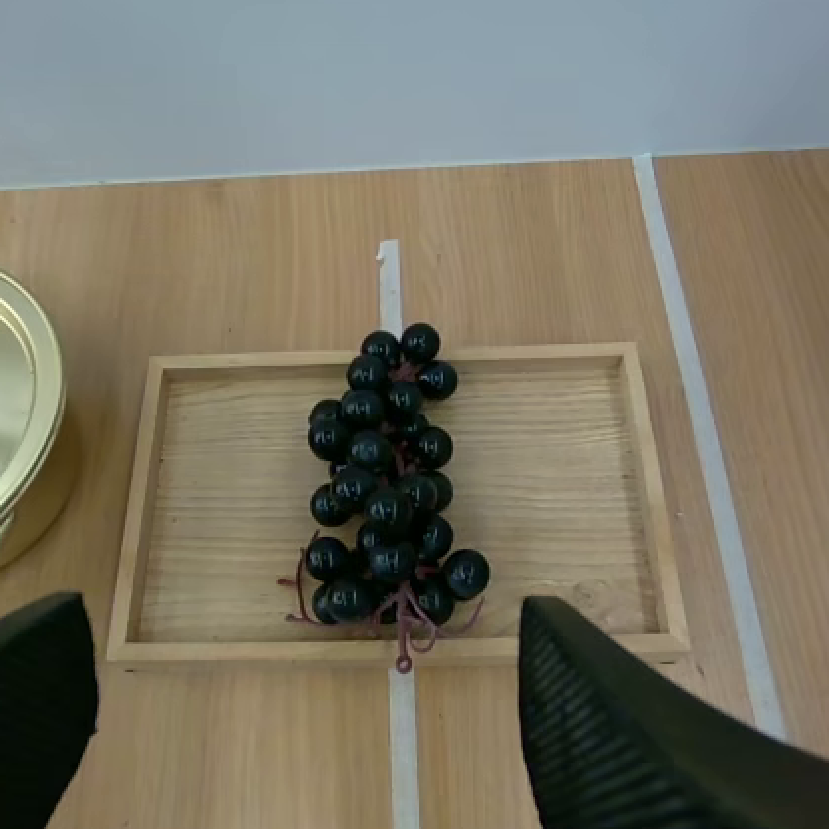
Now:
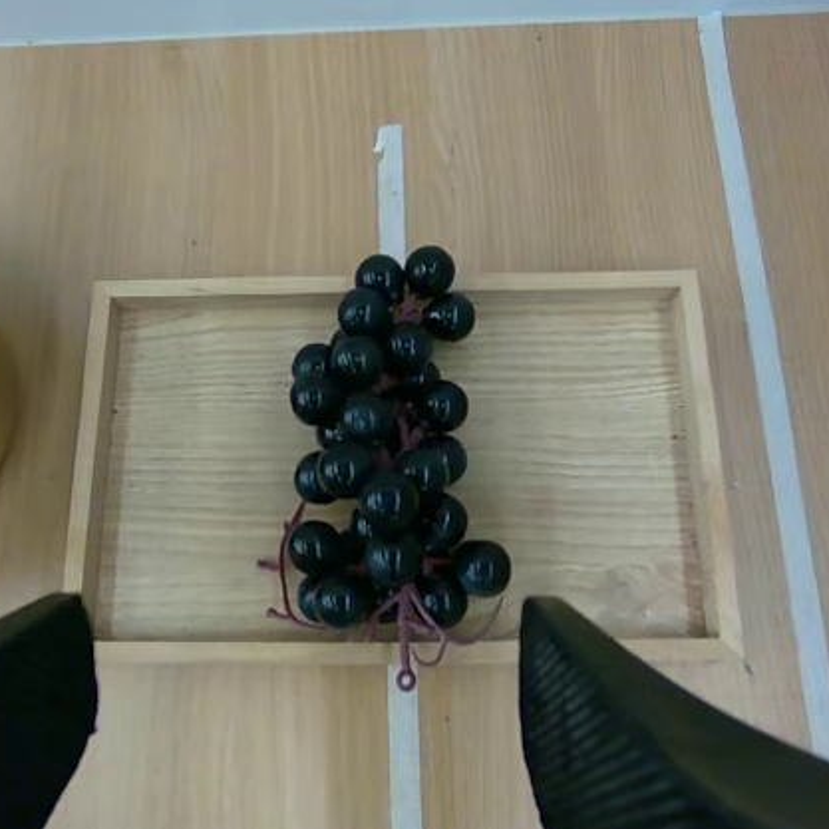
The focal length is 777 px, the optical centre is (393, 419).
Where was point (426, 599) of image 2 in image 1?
[420, 598]
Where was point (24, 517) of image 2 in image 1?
[81, 550]
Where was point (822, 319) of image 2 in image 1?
[745, 382]
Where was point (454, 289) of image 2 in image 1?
[440, 357]
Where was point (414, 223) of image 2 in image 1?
[408, 313]
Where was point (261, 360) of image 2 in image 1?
[283, 419]
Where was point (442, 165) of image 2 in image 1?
[431, 269]
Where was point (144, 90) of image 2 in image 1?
[192, 216]
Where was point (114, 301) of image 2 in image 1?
[165, 371]
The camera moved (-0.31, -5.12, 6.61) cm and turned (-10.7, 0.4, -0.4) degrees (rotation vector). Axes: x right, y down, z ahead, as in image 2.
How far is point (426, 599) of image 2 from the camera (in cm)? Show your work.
Same point in image 1: (420, 598)
Lens distortion: small
With the camera's turn undone = (420, 598) rotated by (10.7, -0.4, 0.4) degrees = (413, 450)
Disparity in y = 450 - 599 = -149 px
Pixels from centre = 450 - 419 = 31 px
Depth = (focal length * move down - pixels from centre * move ahead) / disparity = (777 * (-5.12) - 31 * 6.61) / (-149) = (-3978.24 - 204.91) / (-149) = -4183.15 / (-149) = 28.1 cm
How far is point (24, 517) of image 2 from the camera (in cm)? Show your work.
Same point in image 1: (81, 550)
Lens distortion: small
With the camera's turn undone = (81, 550) rotated by (10.7, -0.4, 0.4) degrees = (79, 402)
Disparity in y = 402 - 517 = -115 px
Pixels from centre = 402 - 419 = -17 px
Depth = (focal length * move down - pixels from centre * move ahead) / disparity = (777 * (-5.12) - (-17) * 6.61) / (-115) = (-3978.24 - (-112.37)) / (-115) = -3865.87 / (-115) = 33.6 cm
